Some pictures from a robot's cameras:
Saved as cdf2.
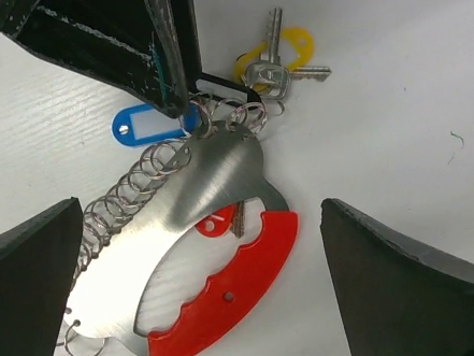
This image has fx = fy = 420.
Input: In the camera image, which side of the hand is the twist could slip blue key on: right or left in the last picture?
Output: left
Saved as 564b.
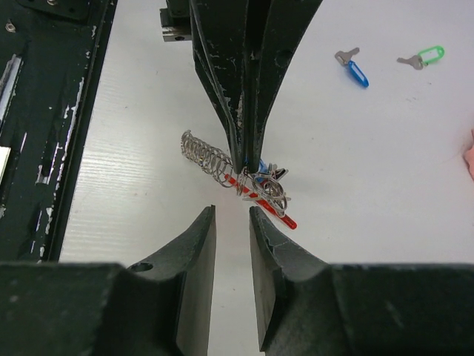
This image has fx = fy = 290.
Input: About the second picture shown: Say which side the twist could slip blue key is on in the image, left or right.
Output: right
